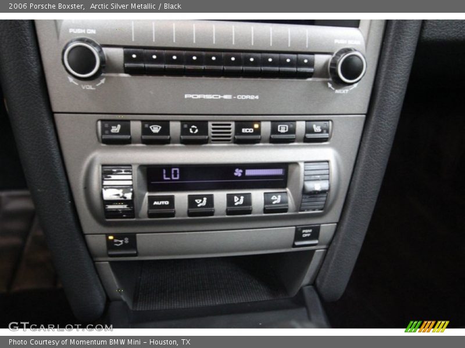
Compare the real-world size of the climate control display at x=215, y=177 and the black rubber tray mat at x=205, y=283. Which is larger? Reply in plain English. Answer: The black rubber tray mat comes out bigger.
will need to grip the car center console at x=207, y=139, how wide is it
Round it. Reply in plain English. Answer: I'd estimate 20 centimetres.
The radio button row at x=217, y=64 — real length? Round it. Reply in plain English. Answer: It's 12 centimetres long.
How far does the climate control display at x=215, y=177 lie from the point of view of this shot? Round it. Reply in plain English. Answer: Estimated at 32 centimetres.
